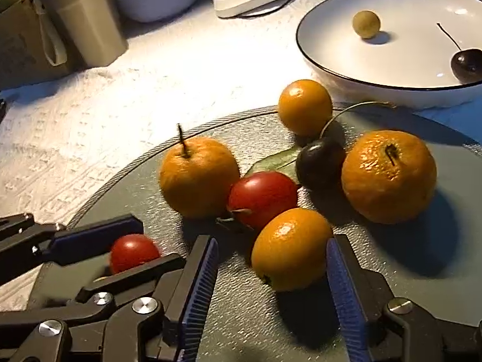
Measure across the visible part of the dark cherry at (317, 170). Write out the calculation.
Actual size ≈ 2.5 cm
Edge pixels: (313, 189), (325, 138)
Apparent size = √((325 − 313)² + (189 − 138)²) = 52 px
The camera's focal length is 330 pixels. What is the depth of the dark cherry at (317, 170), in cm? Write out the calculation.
Distance from the camera = focal length × actual size ÷ apparent size = 330 × 2.5 ÷ 52 = 15.9 cm
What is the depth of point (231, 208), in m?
0.153
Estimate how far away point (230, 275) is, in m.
0.150
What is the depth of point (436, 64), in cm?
21.9
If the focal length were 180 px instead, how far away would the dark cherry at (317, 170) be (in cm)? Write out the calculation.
Distance from the camera = focal length × actual size ÷ apparent size = 180 × 2.5 ÷ 52 = 8.7 cm
